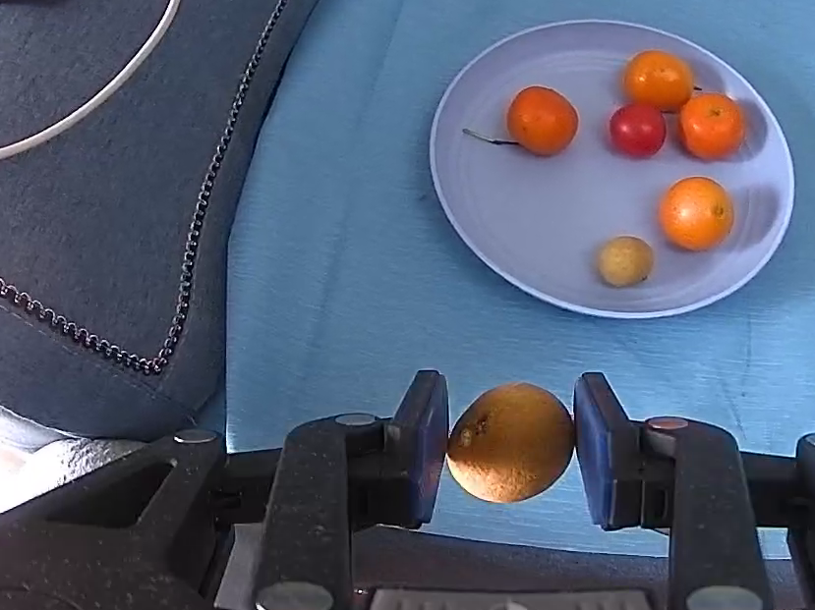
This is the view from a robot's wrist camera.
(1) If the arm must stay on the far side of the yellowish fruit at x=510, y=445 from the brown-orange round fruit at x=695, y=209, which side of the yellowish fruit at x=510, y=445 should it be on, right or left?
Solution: left
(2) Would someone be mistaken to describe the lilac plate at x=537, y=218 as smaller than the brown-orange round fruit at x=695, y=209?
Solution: yes
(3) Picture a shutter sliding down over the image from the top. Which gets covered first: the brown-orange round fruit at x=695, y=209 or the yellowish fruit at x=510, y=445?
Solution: the brown-orange round fruit
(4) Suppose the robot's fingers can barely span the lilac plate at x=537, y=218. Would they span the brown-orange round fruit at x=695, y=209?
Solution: yes
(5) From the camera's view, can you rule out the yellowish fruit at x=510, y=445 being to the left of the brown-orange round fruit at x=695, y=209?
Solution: no
